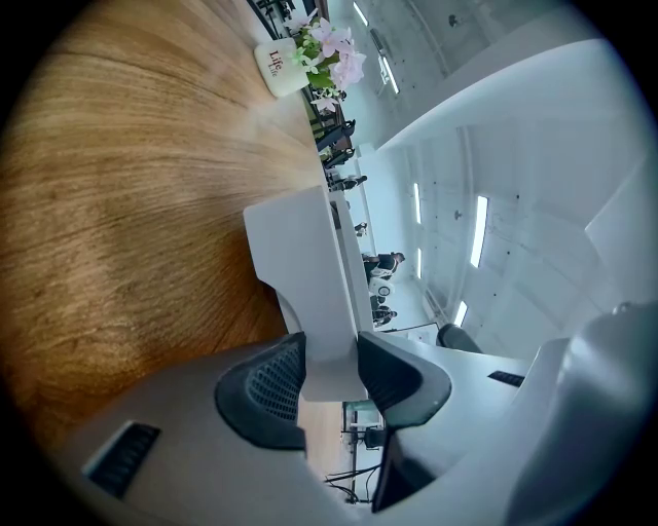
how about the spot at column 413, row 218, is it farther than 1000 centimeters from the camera No
